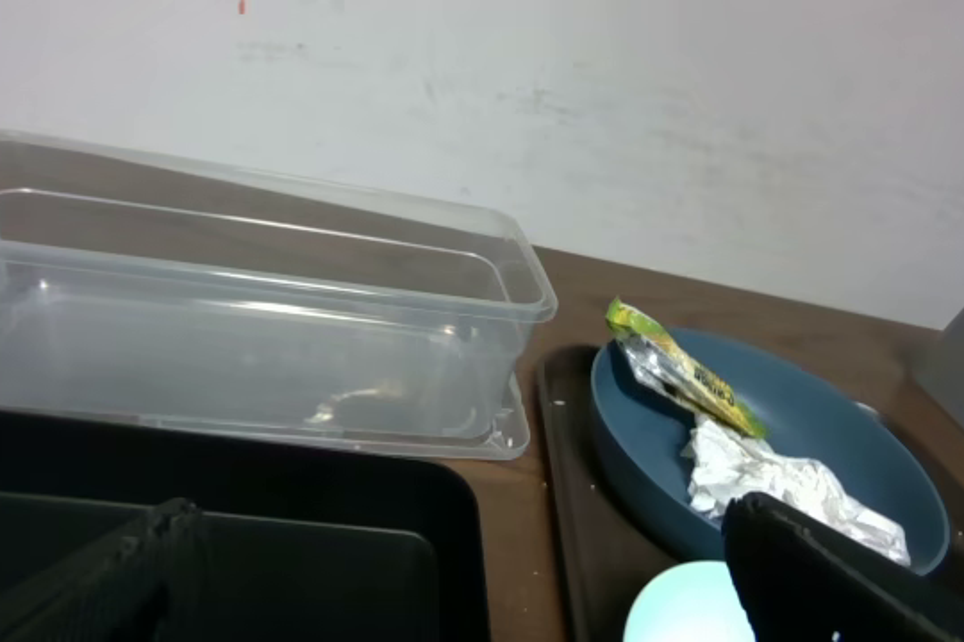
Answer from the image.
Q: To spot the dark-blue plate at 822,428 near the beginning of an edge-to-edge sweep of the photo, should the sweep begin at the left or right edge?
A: right
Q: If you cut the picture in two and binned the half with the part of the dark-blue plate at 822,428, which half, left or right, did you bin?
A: right
